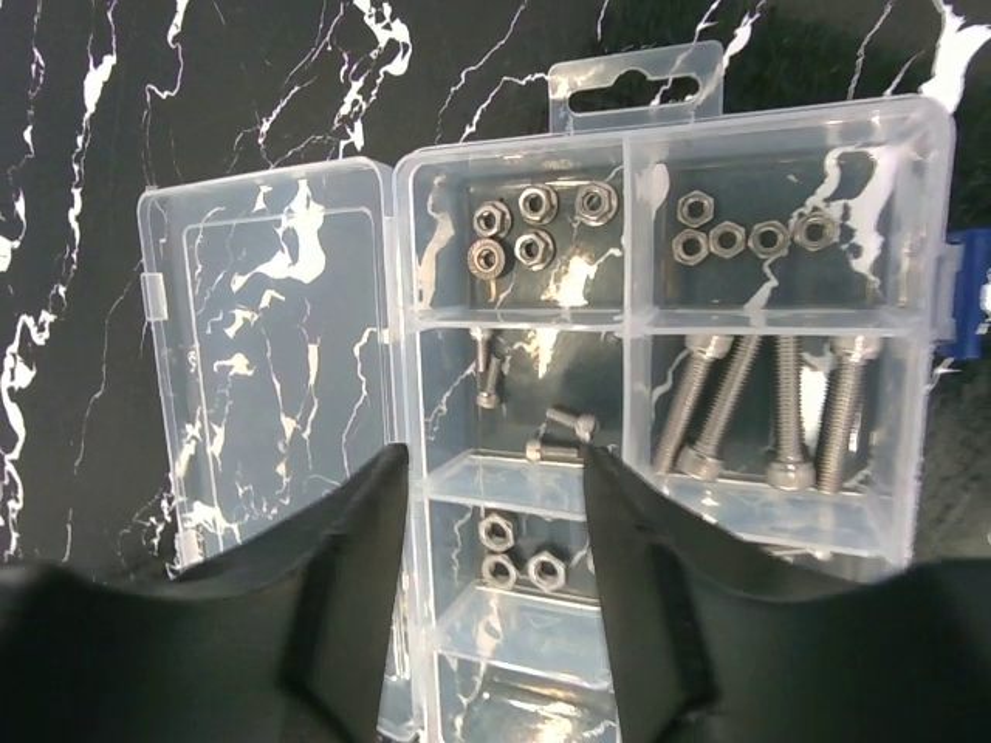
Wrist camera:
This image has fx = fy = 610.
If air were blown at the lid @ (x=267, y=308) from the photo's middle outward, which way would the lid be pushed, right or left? left
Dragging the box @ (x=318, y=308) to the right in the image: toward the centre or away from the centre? toward the centre
